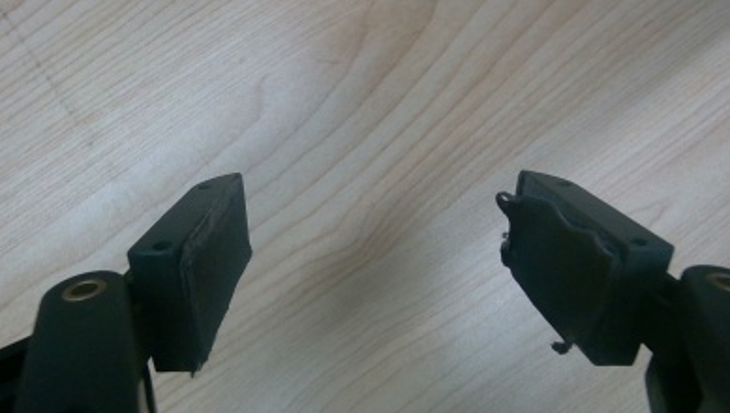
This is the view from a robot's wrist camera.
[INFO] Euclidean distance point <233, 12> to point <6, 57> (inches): 3.7
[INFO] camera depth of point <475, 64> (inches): 6.5
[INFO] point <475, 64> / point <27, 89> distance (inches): 7.1
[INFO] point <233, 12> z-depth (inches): 6.5
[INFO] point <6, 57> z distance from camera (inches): 6.3
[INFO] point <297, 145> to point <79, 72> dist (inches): 3.7
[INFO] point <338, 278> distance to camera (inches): 6.0
